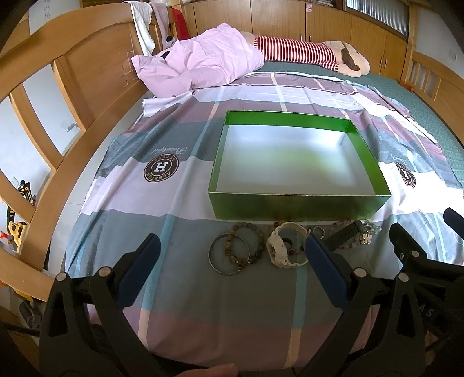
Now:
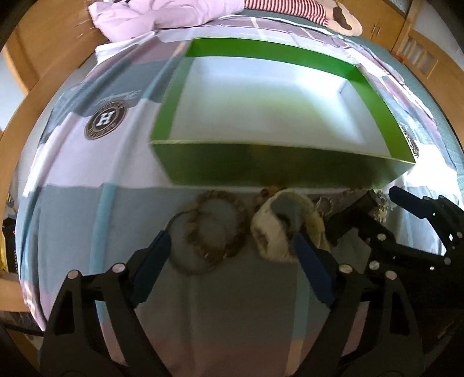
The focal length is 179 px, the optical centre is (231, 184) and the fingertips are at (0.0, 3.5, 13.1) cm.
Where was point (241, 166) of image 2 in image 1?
[261, 207]
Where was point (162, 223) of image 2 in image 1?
[208, 242]
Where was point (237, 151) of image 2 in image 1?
[260, 199]
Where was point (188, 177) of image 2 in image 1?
[228, 213]
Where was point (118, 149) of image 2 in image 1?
[176, 192]
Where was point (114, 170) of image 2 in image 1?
[174, 206]
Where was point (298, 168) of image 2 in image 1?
[300, 208]
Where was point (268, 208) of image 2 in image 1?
[277, 234]
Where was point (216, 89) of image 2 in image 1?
[244, 150]
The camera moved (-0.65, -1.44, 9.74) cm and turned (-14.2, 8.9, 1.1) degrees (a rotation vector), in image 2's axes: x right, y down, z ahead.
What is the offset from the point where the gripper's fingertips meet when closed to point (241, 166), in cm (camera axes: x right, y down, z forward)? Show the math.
Match in image 1: (261, 207)
Lens distortion: small
With the camera's turn undone = (261, 207) rotated by (14.2, -8.9, -1.1) degrees = (233, 162)
Disparity in x = 233 - 241 = -8 px, too small to triangulate
Depth by eye ~ 13.8 cm
Right of the camera = (x - centre x) * depth / focal length = (241 - 231) * 13.8 / 179 = 0.8 cm
Down from the camera = (y - centre y) * depth / focal length = (166 - 184) * 13.8 / 179 = -1.4 cm
From the fingertips = (right, down, depth) - fingertips = (0.8, -1.4, 13.8) - (0.0, 3.5, 13.1) = (0.8, -4.9, 0.7) cm
Would closing now pinch that exact spot? no
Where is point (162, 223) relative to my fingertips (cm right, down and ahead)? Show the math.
Match in image 1: (208, 242)
Lens distortion: small
With the camera's turn undone = (208, 242) rotated by (14.2, -8.9, -1.1) degrees = (181, 197)
Disparity in y = 197 - 223 = -26 px
Pixels from centre = 197 - 184 = 13 px
Depth = (focal length * move down - pixels from centre * move ahead) / disparity = (179 * (-1.44) - 13 * 9.74) / (-26) = (-257.76 - 126.62) / (-26) = -384.38 / (-26) = 14.8 cm
Right of the camera ~ -6.2 cm
Down from the camera ~ 3.4 cm
From the fingertips = (right, down, depth) - fingertips = (-6.2, 3.4, 14.8) - (0.0, 3.5, 13.1) = (-6.2, -0.1, 1.7) cm
Would closing now pinch that exact spot? no
